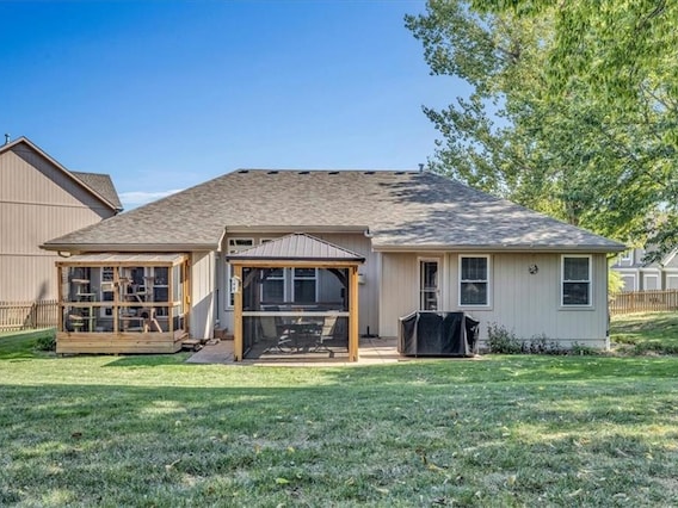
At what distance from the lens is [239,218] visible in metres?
14.5

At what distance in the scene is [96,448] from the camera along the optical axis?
3.95 meters

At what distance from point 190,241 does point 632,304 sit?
67.2 feet

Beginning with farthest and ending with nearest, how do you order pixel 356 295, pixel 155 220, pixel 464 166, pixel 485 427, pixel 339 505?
pixel 464 166 > pixel 155 220 > pixel 356 295 > pixel 485 427 > pixel 339 505

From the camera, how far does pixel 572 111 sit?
17795 mm

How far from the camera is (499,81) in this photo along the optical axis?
23543mm

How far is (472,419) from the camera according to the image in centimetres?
481

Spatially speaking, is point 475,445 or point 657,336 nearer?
point 475,445

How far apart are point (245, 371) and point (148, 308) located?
400cm

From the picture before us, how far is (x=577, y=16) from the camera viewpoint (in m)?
7.47

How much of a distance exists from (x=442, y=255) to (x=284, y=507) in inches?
421

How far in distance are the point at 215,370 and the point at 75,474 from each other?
6.55 meters

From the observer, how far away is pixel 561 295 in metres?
12.8

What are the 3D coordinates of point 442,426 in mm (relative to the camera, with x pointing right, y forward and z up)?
(904, 4597, -1507)

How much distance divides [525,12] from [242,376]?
291 inches

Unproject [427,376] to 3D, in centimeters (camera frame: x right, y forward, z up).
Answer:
(152, 897, -209)

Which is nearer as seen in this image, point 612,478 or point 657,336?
point 612,478

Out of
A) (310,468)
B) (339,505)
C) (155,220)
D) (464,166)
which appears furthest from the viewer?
(464,166)

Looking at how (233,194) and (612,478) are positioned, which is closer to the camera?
(612,478)

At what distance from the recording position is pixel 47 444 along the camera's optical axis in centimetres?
404

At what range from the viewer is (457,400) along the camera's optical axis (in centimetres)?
581

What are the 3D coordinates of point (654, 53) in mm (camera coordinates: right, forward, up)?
(4604, 7612, 2932)

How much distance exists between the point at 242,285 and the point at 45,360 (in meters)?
4.56
